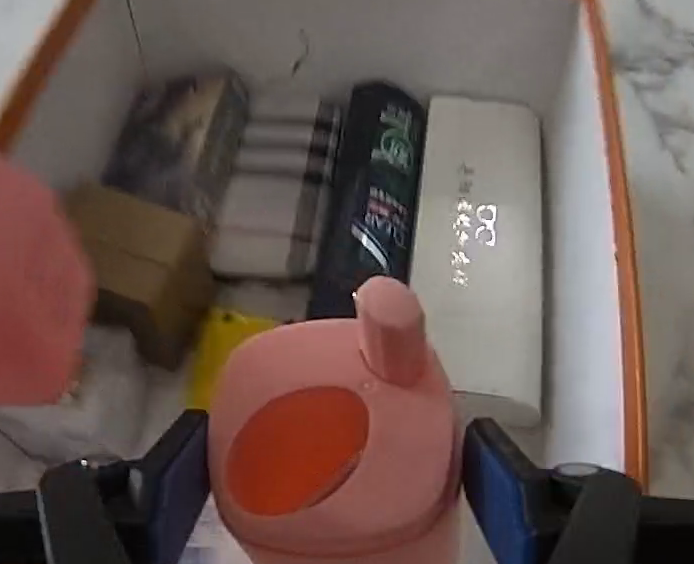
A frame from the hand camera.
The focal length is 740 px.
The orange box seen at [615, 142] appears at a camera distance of twenty-four centimetres.
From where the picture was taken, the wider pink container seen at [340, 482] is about twelve centimetres away.
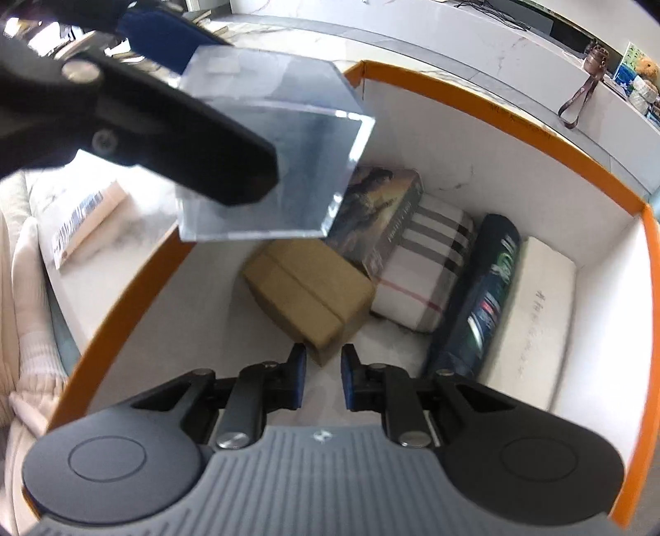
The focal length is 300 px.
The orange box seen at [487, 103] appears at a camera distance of fourteen centimetres.
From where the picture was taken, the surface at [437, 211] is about twenty-two centimetres away.
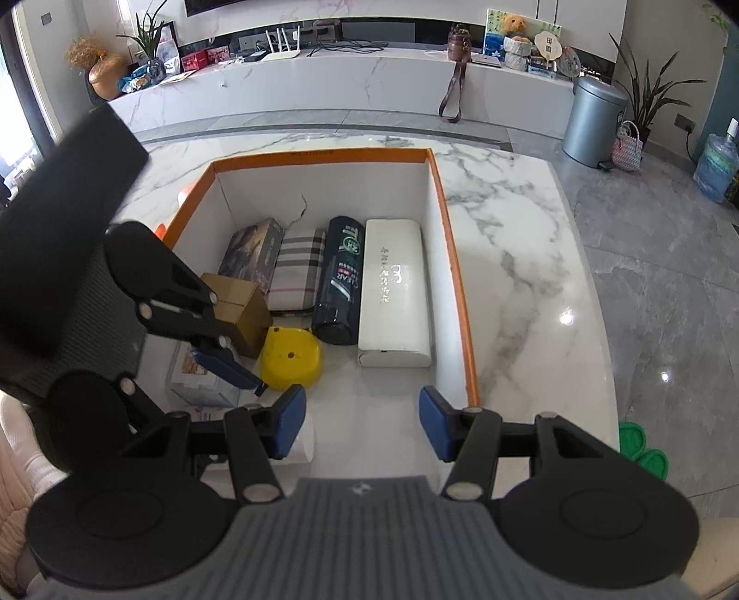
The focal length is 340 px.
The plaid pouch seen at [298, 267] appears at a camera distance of thirty-three centimetres.
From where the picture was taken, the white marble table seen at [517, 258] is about thirty-six centimetres away.
